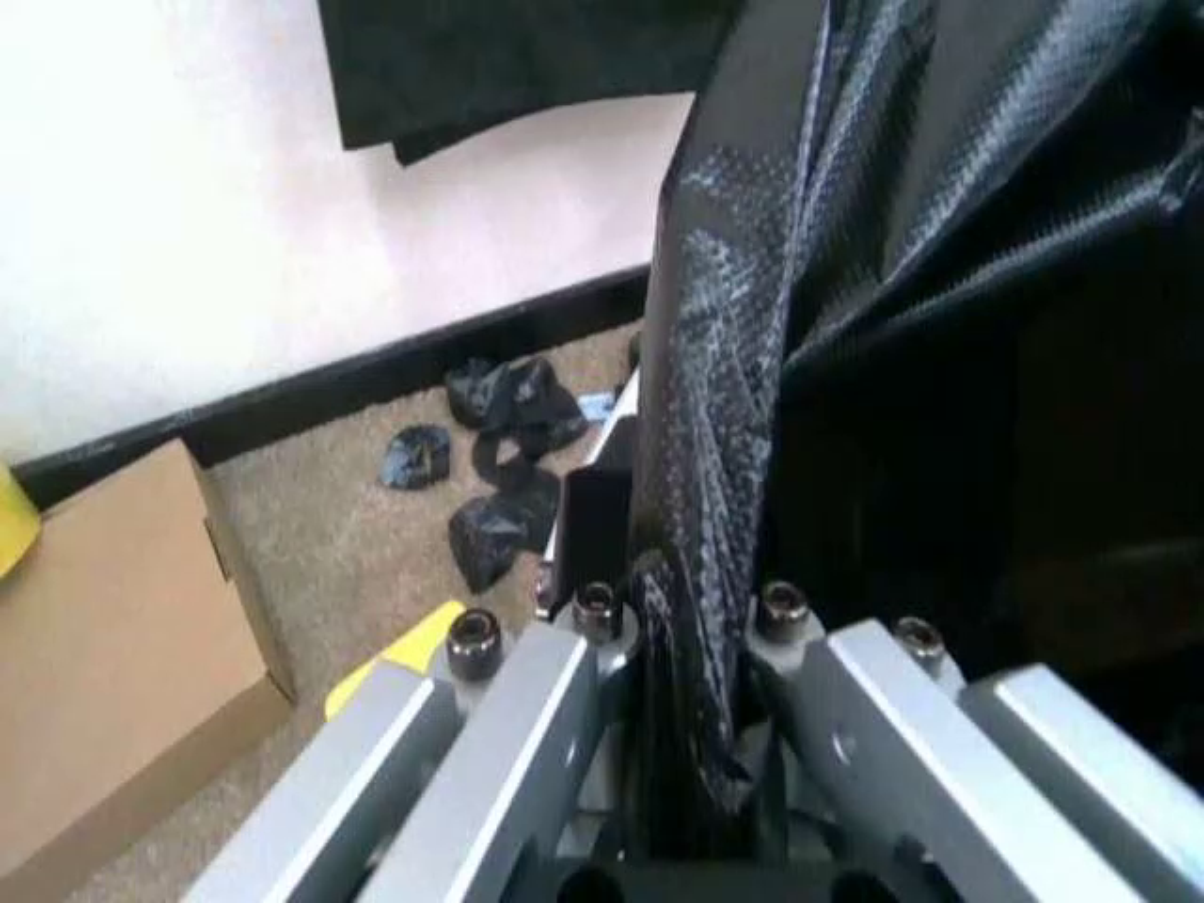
The width across the garbage bag at (420, 450) works out to 6 centimeters.
